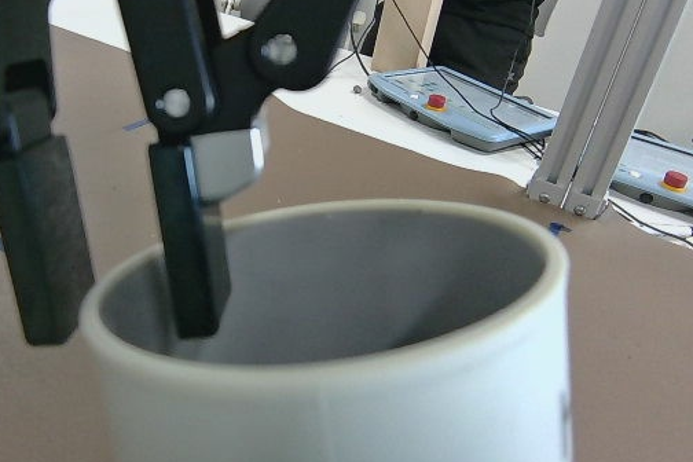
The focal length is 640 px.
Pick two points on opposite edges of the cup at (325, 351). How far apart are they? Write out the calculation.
True size ≈ 7.7 cm
Edges: (92, 351), (567, 351)
Size in the image = 567 − 92 = 475 px
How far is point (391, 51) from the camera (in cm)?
128.5
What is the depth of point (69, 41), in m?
0.866
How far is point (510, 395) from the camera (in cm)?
9.1
